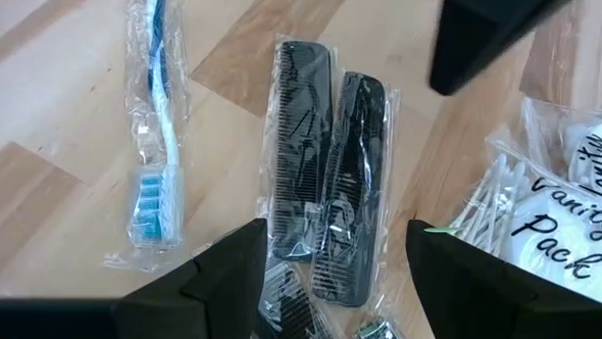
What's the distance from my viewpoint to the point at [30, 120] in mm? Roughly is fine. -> approximately 160 mm
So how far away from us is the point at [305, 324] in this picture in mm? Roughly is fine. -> approximately 148 mm
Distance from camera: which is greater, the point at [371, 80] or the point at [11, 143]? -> the point at [371, 80]
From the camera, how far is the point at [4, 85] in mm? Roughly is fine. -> approximately 165 mm
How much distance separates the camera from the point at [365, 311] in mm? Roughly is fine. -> approximately 155 mm
